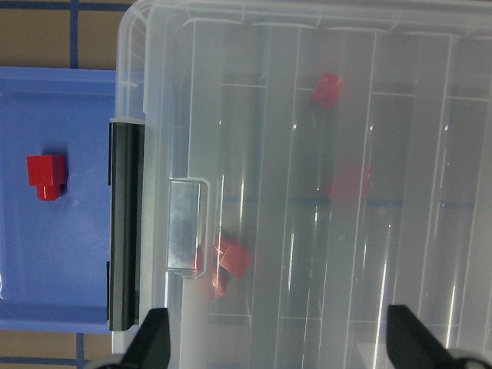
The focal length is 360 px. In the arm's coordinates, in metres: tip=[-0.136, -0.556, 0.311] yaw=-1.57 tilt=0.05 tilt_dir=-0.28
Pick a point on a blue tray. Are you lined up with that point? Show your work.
Blue tray: pixel (46, 260)
Where the gripper would land: (256, 214)
Gap right in the image ≈ -0.281 m
Gap up in the image ≈ -0.057 m
Image right, in the arm's axes = (cos(yaw), sin(yaw)) = (cos(-1.57), sin(-1.57)) = (0.001, -1.000)
Image up, in the arm's axes = (-sin(yaw), cos(yaw)) = (1.000, 0.001)
Move = gap right × image right + gap up × image up = -0.281 × (0.001, -1.000) + (-0.057) × (1.000, 0.001) = (-0.057, 0.281) m
Target = tip + move = (-0.136, -0.556) + (-0.057, 0.281) = (-0.193, -0.275) m
Length of the move = √((-0.057)² + 0.281²) = 0.287 m
Lined up (within 0.02 m)? 0.287 ≥ 0.02, so no
